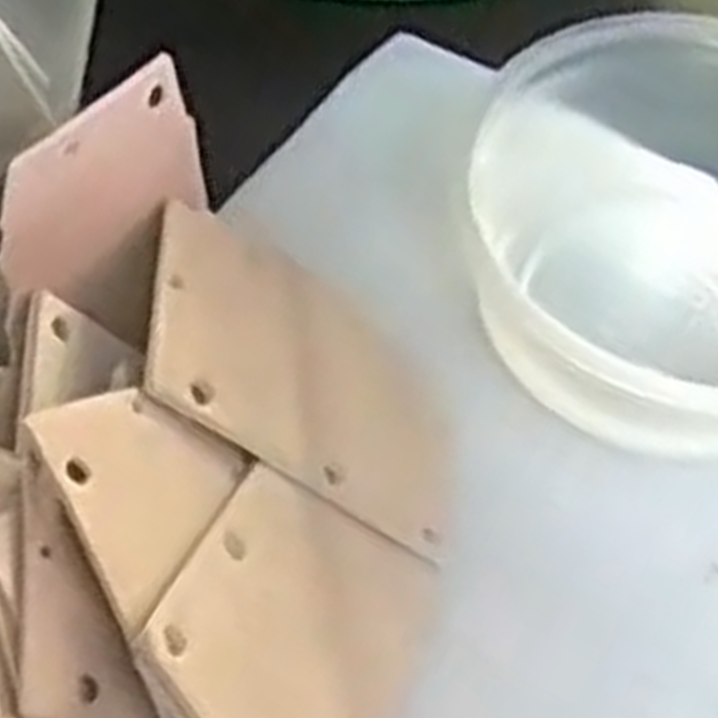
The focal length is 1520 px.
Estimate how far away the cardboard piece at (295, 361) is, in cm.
32.6
